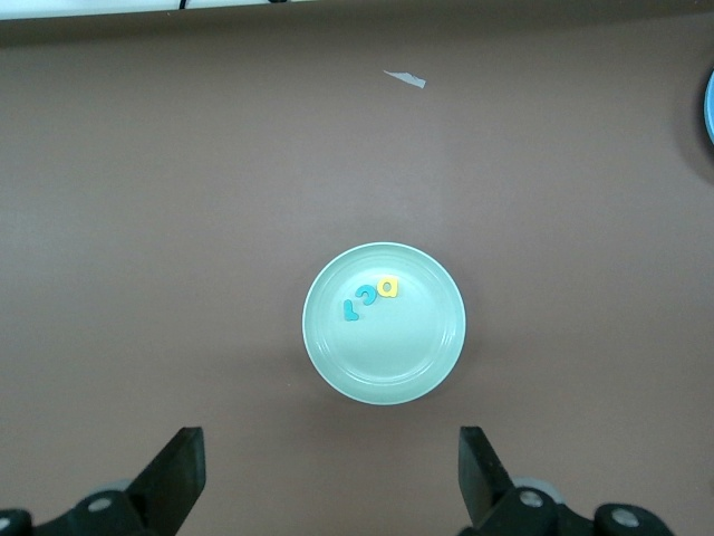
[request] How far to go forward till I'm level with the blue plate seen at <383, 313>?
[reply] 14.9 inches
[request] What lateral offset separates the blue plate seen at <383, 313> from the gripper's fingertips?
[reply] right 1.5 inches
